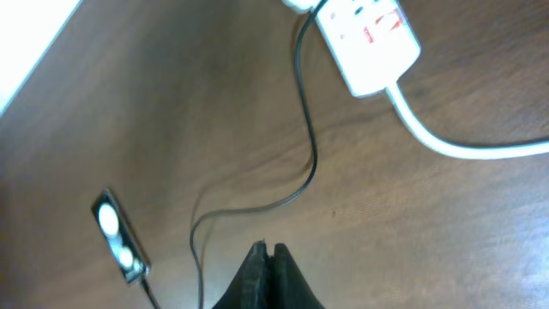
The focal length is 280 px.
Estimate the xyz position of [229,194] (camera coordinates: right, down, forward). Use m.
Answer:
(-0.058, 0.055, 0.378)

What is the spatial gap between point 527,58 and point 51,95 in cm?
74.8

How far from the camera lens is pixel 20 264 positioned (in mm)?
700

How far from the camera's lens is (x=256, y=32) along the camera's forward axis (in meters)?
0.339

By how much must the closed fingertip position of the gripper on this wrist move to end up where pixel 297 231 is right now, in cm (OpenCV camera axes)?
(3.1, 5.9, 24.2)

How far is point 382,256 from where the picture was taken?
294 mm

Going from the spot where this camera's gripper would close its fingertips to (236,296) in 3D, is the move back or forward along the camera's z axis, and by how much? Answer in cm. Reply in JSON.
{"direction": "back", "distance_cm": 3.6}

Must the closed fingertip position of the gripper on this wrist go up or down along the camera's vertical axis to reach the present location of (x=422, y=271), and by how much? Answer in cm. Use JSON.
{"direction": "down", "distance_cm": 8.3}

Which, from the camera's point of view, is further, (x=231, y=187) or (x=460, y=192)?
(x=231, y=187)

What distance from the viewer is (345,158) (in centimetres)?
30.3

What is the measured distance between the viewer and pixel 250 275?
68 mm

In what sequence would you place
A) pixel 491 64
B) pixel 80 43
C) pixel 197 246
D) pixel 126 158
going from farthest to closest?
1. pixel 80 43
2. pixel 126 158
3. pixel 197 246
4. pixel 491 64

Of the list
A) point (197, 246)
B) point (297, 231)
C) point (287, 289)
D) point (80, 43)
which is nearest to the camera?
point (287, 289)

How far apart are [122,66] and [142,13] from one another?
9.3 centimetres

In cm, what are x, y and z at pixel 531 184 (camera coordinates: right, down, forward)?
(21.9, 2.6, 23.3)

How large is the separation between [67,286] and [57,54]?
489mm

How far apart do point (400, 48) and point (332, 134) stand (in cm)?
10.6

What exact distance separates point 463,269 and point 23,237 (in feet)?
2.956

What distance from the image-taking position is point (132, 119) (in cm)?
45.7

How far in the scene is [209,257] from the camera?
405mm

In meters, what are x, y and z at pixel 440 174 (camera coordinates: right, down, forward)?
(0.160, 0.020, 0.263)

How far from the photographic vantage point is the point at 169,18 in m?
0.402

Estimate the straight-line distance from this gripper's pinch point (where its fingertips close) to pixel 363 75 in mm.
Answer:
219

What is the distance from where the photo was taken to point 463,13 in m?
0.243

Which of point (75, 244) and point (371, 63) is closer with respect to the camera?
point (371, 63)

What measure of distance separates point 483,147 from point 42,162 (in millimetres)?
781

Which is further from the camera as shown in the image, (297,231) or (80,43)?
(80,43)
